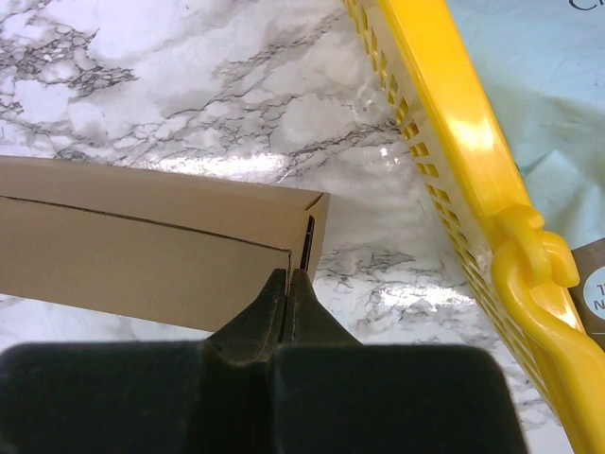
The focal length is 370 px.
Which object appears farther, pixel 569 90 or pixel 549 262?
pixel 569 90

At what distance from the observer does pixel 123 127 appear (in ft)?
1.156

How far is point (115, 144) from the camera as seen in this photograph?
0.355 meters

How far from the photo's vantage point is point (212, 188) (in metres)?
0.301

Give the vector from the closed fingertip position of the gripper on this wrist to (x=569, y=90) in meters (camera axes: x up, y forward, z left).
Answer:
(0.077, 0.002, -0.115)

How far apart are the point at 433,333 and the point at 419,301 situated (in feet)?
0.111

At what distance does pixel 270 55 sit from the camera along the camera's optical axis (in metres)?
0.331

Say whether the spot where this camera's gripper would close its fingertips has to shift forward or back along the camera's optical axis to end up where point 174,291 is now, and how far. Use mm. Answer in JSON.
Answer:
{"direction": "forward", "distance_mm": 60}

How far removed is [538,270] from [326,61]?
0.940ft

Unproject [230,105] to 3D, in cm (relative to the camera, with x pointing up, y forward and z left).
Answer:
(11.3, 34.0, 6.9)

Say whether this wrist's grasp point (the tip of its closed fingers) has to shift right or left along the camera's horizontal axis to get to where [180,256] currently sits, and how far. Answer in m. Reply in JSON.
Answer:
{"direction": "left", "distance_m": 0.064}

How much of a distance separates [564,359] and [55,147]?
42.7 centimetres

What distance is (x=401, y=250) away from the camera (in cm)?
33.9

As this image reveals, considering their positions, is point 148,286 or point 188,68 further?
point 188,68

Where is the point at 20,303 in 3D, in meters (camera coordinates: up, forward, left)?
(-0.078, 0.387, 0.300)

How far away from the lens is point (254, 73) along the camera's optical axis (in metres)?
0.334

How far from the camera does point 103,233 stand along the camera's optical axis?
0.215 meters

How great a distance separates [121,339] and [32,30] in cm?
31.2

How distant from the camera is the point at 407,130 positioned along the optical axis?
27.2cm

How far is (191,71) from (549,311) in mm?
339

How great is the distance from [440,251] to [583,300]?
16.8 cm

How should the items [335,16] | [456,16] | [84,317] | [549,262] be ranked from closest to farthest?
[549,262] < [456,16] < [335,16] < [84,317]

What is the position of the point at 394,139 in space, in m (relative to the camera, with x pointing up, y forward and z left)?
(0.079, 0.328, -0.079)

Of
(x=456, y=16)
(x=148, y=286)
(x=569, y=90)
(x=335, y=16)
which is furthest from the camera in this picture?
(x=335, y=16)

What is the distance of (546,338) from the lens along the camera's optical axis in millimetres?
97

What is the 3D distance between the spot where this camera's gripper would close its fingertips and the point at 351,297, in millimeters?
211

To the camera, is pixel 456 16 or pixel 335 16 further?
pixel 335 16
